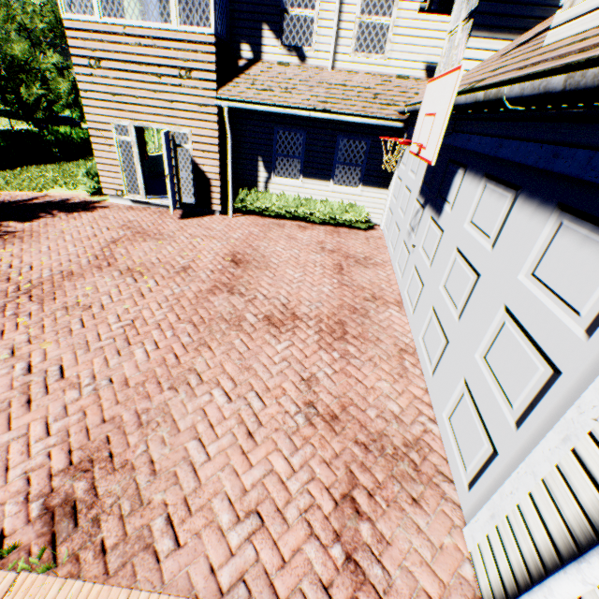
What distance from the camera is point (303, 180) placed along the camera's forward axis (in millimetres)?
10141

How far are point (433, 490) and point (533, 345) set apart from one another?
6.01ft

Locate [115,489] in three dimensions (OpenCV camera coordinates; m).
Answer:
(-1.73, 1.79, 2.82)

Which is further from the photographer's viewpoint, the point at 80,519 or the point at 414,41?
the point at 414,41

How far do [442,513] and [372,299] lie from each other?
3950 mm

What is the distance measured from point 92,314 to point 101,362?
1325mm

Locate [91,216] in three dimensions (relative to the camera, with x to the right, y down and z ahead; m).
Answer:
(-6.34, -2.52, 9.12)

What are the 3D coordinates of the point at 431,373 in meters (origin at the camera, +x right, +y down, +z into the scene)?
(1.79, 1.01, 4.06)

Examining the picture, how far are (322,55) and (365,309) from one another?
294 inches

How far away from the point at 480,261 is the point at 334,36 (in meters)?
8.25

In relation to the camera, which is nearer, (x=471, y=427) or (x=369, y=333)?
(x=471, y=427)

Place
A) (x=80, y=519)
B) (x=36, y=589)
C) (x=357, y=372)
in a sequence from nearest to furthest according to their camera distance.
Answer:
(x=36, y=589), (x=80, y=519), (x=357, y=372)

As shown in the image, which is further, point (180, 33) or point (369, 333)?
point (180, 33)

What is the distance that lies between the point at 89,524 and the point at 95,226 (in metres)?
8.15

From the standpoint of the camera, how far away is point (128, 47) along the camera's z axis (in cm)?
798

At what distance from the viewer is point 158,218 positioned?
935 cm

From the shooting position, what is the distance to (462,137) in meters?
4.23

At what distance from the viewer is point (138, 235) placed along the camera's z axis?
8.08 meters

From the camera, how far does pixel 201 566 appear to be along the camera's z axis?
7.89ft

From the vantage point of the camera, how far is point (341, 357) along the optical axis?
183 inches

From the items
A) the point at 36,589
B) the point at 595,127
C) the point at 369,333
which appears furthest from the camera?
the point at 369,333

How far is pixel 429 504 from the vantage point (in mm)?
2949

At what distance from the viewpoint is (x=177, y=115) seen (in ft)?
28.4
